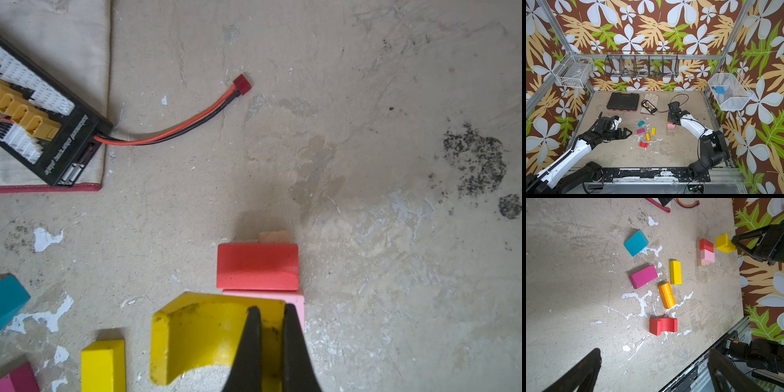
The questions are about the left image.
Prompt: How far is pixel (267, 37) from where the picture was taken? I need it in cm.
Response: about 20.3 cm

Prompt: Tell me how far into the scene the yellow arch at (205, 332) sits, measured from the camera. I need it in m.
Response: about 0.105 m

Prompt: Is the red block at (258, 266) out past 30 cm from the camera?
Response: no

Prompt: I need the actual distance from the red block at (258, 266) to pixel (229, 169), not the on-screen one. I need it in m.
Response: about 0.083 m

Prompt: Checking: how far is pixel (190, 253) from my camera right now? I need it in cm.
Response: about 19.7 cm

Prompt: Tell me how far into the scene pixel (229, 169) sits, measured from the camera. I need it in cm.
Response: about 19.8 cm

